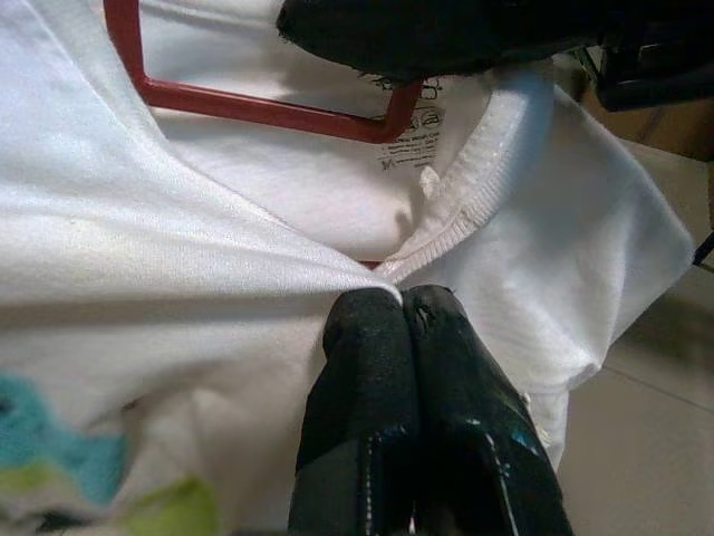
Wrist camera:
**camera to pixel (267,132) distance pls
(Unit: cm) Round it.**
I'd estimate 14 centimetres.

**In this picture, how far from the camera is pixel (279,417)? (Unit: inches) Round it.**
That's 4 inches.

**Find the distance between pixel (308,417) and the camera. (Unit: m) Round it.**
Roughly 0.07 metres.

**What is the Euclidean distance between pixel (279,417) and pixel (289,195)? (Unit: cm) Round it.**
I get 7 centimetres.

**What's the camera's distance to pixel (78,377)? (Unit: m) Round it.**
About 0.10 metres.

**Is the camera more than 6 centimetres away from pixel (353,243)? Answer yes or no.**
Yes

